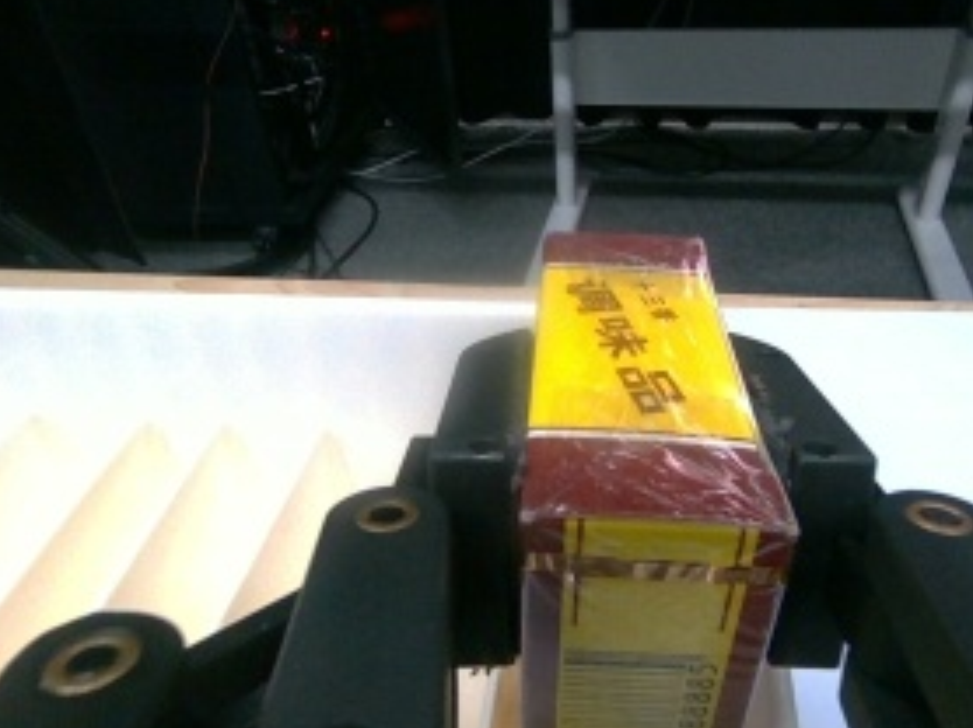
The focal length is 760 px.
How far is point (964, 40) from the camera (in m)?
1.366
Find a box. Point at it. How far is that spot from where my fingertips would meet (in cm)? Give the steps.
Where the fingertips would meet: at (601, 407), depth: about 11.2 cm
Box: at (659, 523), depth: about 6.3 cm
Ahead = object depth - fingertip depth = 6.3 - 11.2 = -4.9 cm
Right of the fingertips: about 0.1 cm
Down from the fingertips: about 0.7 cm
Distance = sqrt(ahead^2 + right^2 + down^2) = sqrt((-4.9)^2 + 0.1^2 + 0.7^2) = 5.0 cm
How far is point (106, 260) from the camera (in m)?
1.453
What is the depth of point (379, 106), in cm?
208.2
